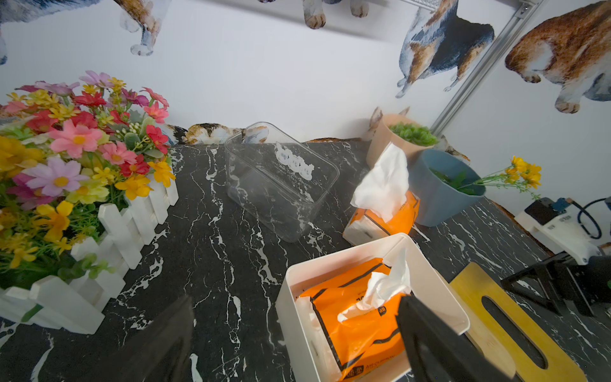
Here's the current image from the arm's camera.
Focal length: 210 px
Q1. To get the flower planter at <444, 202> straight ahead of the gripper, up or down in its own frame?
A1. down

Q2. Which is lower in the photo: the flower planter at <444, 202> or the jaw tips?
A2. The jaw tips

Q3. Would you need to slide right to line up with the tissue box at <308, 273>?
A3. Yes

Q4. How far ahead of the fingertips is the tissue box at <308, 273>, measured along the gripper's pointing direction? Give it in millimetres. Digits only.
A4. 137

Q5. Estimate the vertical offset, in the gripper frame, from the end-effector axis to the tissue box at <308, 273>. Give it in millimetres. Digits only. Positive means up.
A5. -131

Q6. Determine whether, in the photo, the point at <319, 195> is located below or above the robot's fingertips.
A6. Above

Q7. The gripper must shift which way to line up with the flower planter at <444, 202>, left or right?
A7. right

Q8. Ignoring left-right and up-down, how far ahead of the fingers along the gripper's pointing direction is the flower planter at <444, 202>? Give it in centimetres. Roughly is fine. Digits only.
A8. 30

